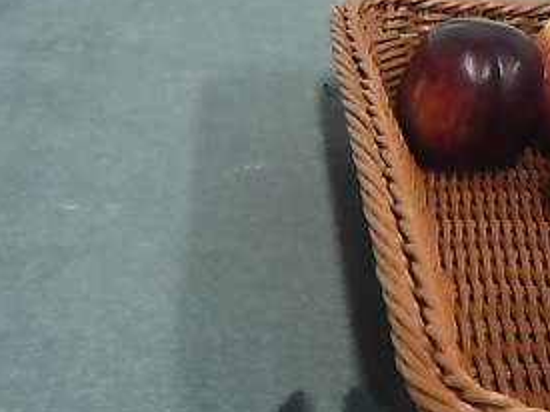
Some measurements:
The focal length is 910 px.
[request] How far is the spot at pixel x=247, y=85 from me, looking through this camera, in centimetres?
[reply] about 47.5 centimetres
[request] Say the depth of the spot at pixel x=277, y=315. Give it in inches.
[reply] about 12.6 inches
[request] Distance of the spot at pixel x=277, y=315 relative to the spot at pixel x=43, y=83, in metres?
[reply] about 0.205 metres
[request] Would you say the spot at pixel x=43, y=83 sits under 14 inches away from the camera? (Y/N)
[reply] N
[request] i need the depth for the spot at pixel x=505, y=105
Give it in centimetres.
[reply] about 37.0 centimetres
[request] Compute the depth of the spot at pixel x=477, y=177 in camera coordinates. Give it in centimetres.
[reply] about 39.3 centimetres
